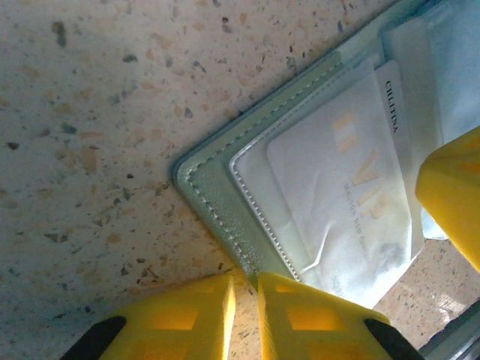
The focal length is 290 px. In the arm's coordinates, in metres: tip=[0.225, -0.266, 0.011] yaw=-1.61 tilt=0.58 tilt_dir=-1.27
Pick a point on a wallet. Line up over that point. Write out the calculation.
Wallet: pixel (214, 188)
Where the gripper would land: (241, 284)
Error right in the picture ~ -0.009 m
Error up in the picture ~ 0.035 m
Picture right, in the arm's axes = (cos(yaw), sin(yaw)) = (cos(-1.61), sin(-1.61)) = (-0.039, -0.999)
Picture up, in the arm's axes = (-sin(yaw), cos(yaw)) = (0.999, -0.039)
Move = error right * picture right + error up * picture up = -0.009 * (-0.039, -0.999) + 0.035 * (0.999, -0.039) = (0.035, 0.008) m
Goal = tip + move = (0.225, -0.266) + (0.035, 0.008) = (0.260, -0.258) m
Length of the move = sqrt(0.035**2 + 0.008**2) = 0.036 m
Lined up before the move (within 0.02 m)? 0.036 >= 0.02, so no
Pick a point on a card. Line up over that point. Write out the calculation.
Card: pixel (345, 195)
Where the gripper would land: (241, 284)
Error right in the picture ~ 0.036 m
Error up in the picture ~ 0.026 m
Picture right, in the arm's axes = (cos(yaw), sin(yaw)) = (cos(-1.61), sin(-1.61)) = (-0.039, -0.999)
Picture up, in the arm's axes = (-sin(yaw), cos(yaw)) = (0.999, -0.039)
Move = error right * picture right + error up * picture up = 0.036 * (-0.039, -0.999) + 0.026 * (0.999, -0.039) = (0.025, -0.037) m
Goal = tip + move = (0.225, -0.266) + (0.025, -0.037) = (0.250, -0.303) m
Length of the move = sqrt(0.025**2 + (-0.037)**2) = 0.045 m
Lined up before the move (within 0.02 m)? 0.045 >= 0.02, so no
